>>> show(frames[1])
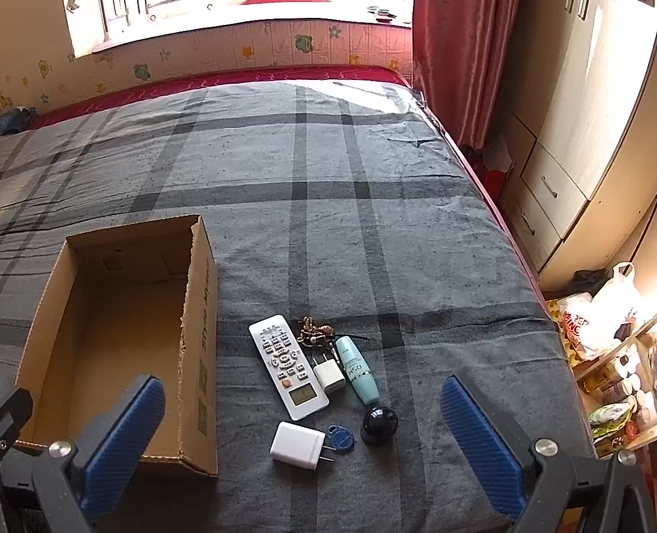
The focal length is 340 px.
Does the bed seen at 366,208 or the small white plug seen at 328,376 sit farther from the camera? the bed
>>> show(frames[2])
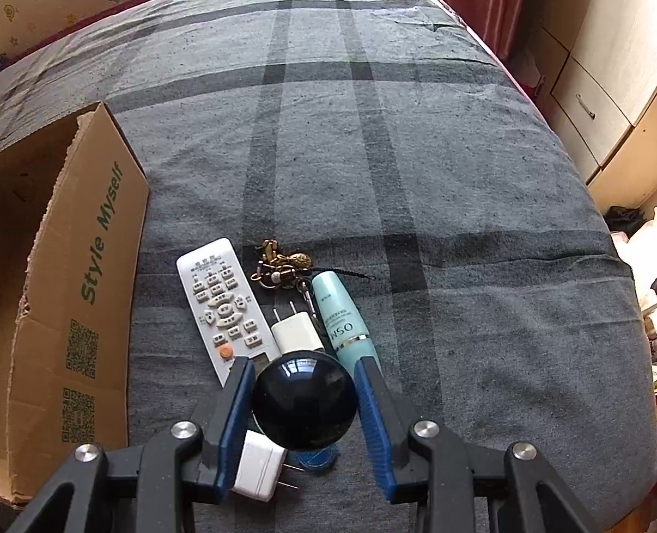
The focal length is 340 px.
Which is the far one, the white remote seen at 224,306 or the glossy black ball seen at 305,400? the white remote
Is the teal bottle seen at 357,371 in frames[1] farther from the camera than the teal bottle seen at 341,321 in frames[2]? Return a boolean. true
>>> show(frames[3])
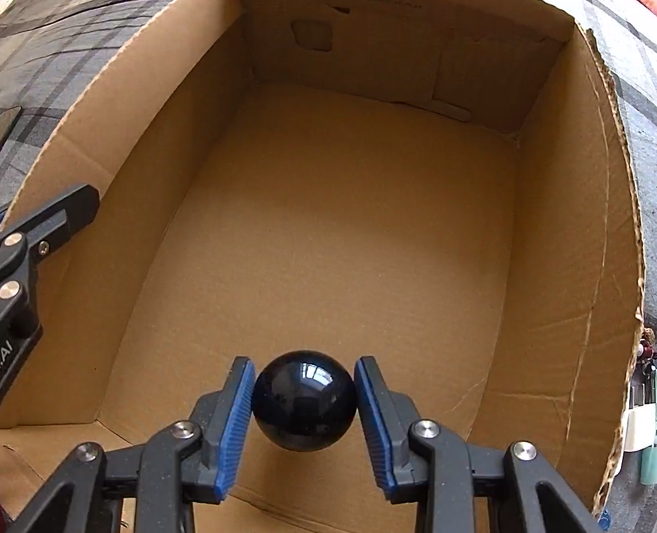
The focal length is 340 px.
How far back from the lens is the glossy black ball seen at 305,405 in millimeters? 98 mm
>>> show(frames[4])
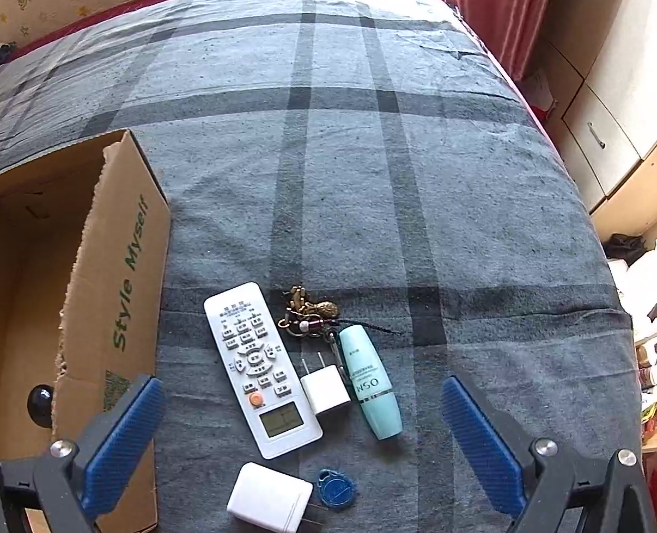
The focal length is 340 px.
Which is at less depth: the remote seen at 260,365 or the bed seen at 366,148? the remote
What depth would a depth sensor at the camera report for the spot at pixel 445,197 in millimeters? 329 mm
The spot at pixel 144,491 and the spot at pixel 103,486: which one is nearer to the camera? the spot at pixel 103,486
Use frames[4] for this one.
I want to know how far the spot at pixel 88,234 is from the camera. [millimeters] 163 mm
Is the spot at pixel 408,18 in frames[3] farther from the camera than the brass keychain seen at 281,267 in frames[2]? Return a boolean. false
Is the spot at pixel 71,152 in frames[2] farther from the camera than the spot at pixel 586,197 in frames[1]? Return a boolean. false
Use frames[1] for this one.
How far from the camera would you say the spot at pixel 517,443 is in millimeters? 73 mm
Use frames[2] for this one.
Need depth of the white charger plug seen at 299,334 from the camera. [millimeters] 217 mm
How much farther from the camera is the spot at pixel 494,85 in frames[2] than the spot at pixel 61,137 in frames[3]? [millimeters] 278 mm
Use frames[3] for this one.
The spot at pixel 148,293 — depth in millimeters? 186 mm
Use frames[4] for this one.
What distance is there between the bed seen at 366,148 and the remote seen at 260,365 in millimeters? 257 mm
